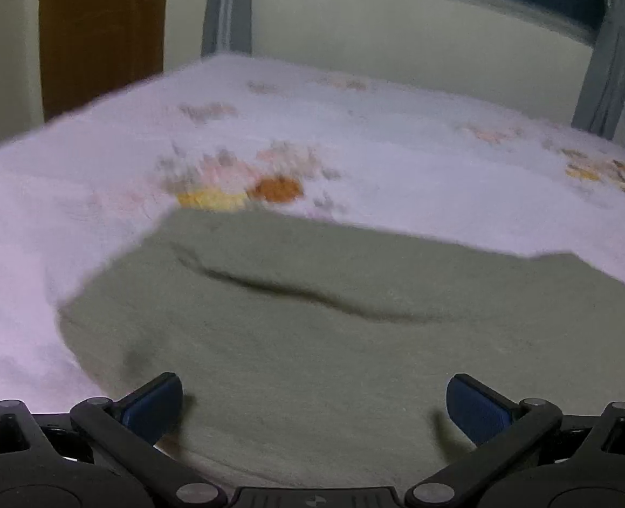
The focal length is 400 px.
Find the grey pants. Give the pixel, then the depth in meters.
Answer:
[316,328], 0.210 meters

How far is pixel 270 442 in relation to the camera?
152 millimetres

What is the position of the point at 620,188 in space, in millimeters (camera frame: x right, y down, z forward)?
(598, -140, 610)

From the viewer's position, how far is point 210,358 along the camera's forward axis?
185 mm

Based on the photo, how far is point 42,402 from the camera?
0.156m

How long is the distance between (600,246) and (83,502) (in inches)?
19.46

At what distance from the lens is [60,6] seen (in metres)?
1.482

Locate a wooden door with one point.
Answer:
(101, 4)

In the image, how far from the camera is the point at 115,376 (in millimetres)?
171

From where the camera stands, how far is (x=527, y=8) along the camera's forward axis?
1.347 metres

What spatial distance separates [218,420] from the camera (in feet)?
0.518

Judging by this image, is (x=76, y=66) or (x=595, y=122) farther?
(x=76, y=66)

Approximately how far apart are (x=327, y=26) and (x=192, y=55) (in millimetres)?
611

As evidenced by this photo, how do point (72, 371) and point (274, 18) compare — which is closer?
point (72, 371)

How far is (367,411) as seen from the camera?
17.1 cm

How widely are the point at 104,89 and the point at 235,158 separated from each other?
68.52 inches

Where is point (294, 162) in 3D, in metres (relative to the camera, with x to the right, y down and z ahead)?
(-0.022, -0.108, 0.465)

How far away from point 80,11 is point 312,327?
215.6 centimetres

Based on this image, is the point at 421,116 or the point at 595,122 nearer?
the point at 421,116
